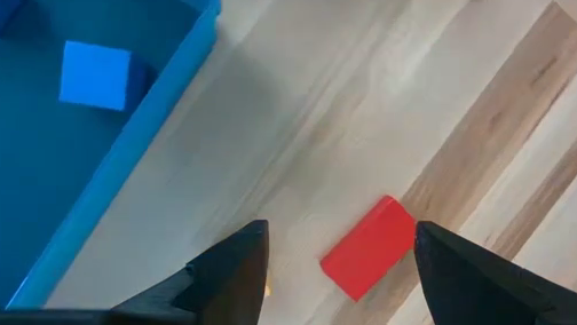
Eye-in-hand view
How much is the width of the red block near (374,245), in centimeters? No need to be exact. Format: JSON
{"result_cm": 3}
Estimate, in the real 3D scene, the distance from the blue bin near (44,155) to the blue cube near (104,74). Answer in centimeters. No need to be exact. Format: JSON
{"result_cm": 7}
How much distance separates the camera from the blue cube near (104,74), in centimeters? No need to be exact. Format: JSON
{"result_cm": 18}
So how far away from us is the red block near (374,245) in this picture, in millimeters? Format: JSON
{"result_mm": 219}
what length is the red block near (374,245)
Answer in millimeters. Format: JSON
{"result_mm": 59}
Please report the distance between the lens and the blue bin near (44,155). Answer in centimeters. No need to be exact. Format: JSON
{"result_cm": 20}
